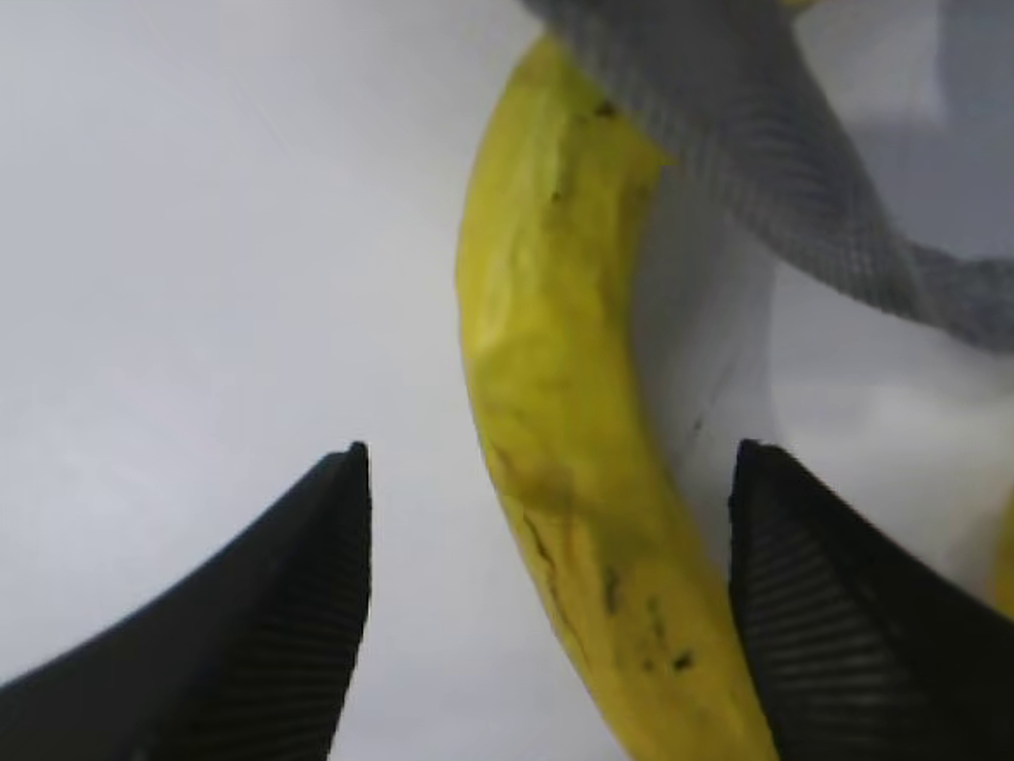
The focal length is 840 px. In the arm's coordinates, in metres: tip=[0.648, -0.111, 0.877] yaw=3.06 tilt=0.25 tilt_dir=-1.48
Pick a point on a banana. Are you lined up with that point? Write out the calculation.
Banana: pixel (568, 496)
Spot straight below the gripper: (549, 454)
Gap right in the image ≈ 0.004 m
Gap up in the image ≈ -0.008 m
Image right, in the arm's axes = (cos(yaw), sin(yaw)) = (cos(3.06), sin(3.06)) = (-0.997, 0.082)
Image up, in the arm's axes = (-sin(yaw), cos(yaw)) = (-0.082, -0.997)
Move = gap right * image right + gap up * image up = 0.004 * (-0.997, 0.082) + (-0.008) * (-0.082, -0.997) = (-0.003, 0.008) m
New position = tip + move = (0.648, -0.111) + (-0.003, 0.008) = (0.645, -0.103) m
Length of the move = sqrt((-0.003)^2 + 0.008^2) = 0.009 m
Lined up (within 0.02 m)? 0.009 < 0.02, so yes
